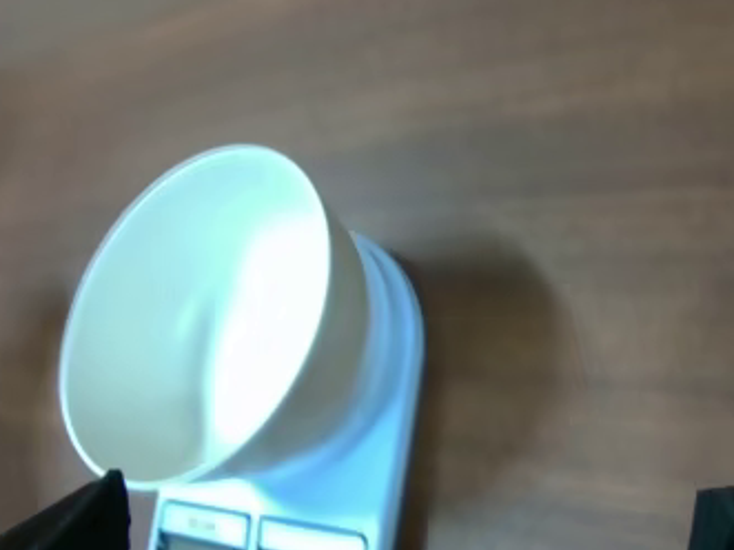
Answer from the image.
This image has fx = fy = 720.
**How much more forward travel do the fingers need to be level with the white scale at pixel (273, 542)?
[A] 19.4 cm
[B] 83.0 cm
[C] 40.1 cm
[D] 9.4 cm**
A

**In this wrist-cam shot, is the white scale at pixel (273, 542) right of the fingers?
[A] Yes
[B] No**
B

